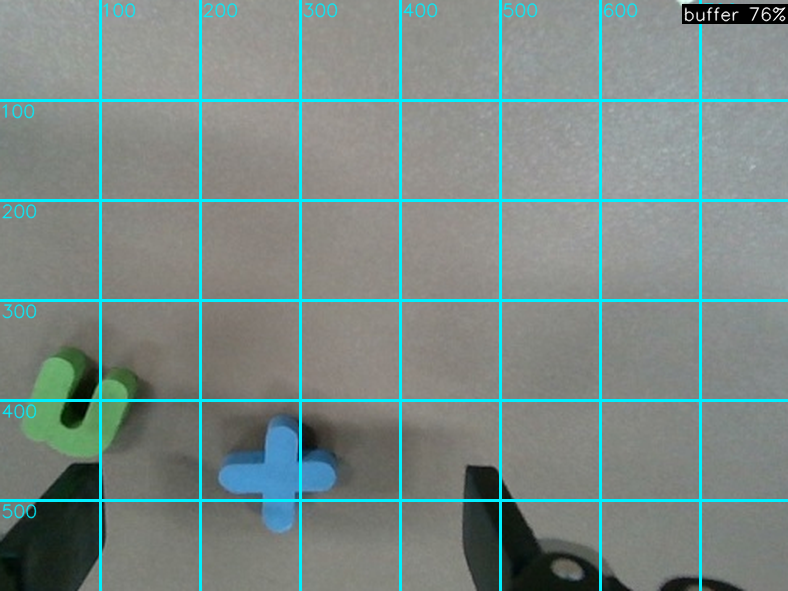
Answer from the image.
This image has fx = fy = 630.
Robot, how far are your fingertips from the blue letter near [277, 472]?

1 cm

